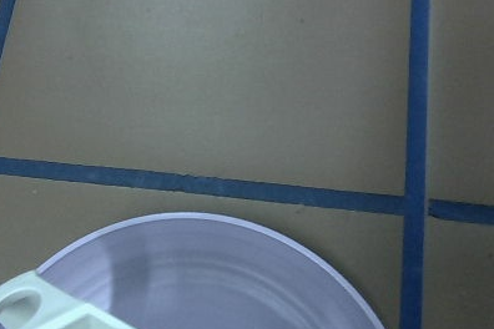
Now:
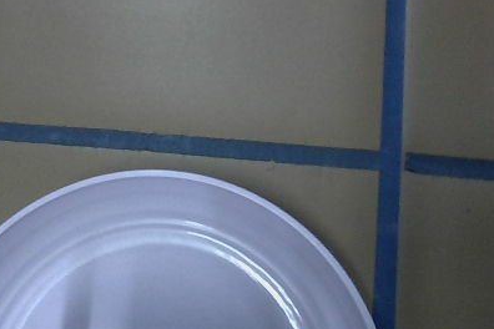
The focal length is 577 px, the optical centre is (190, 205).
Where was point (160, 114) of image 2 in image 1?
[194, 156]
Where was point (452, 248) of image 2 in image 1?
[473, 291]
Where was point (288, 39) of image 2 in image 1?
[316, 88]
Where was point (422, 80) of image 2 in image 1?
[443, 129]
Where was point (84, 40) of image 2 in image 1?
[121, 85]
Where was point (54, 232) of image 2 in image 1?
[93, 269]
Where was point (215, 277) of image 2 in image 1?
[247, 315]
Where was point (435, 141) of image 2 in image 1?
[457, 188]
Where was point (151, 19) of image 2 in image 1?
[186, 66]
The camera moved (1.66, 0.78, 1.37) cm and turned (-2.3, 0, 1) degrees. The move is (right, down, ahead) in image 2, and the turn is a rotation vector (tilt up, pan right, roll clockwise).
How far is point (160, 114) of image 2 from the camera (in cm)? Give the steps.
In image 1: (194, 156)
Lens distortion: small
With the camera's turn undone = (194, 156) rotated by (2.3, 0, -1) degrees = (193, 133)
Parallax in x = 193 - 160 = 33 px
Pixels from centre = 193 - 190 = 3 px
Depth = (focal length × move right - pixels from centre × move ahead) / parallax = (577 × 1.66 - 3 × 1.37) / 33 = (957.82 - 4.11) / 33 = 953.71 / 33 = 28.9 cm
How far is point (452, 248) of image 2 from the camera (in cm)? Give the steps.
In image 1: (473, 291)
Lens distortion: small
With the camera's turn undone = (473, 291) rotated by (2.3, 0, -1) degrees = (473, 263)
Parallax in x = 473 - 452 = 21 px
Pixels from centre = 473 - 190 = 283 px
Depth = (focal length × move right - pixels from centre × move ahead) / parallax = (577 × 1.66 - 283 × 1.37) / 21 = (957.82 - 387.71) / 21 = 570.11 / 21 = 27.1 cm
